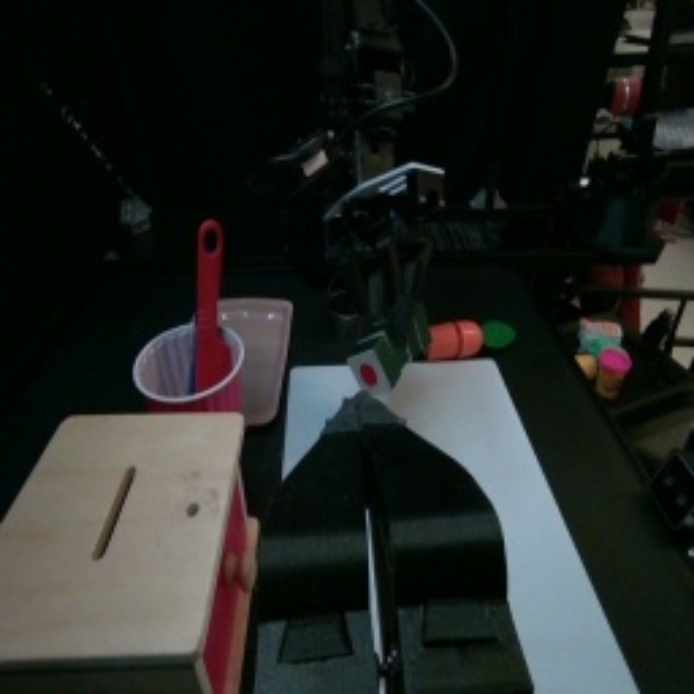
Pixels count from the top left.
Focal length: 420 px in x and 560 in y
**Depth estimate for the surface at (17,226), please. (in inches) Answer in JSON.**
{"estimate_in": 22.8}

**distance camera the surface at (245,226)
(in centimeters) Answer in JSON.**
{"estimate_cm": 84.7}

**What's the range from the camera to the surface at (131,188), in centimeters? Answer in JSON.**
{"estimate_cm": 86.2}

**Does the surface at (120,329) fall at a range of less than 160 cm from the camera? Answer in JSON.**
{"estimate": true}

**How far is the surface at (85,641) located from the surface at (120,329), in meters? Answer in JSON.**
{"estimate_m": 0.469}

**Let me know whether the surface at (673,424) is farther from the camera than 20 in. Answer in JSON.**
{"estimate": true}

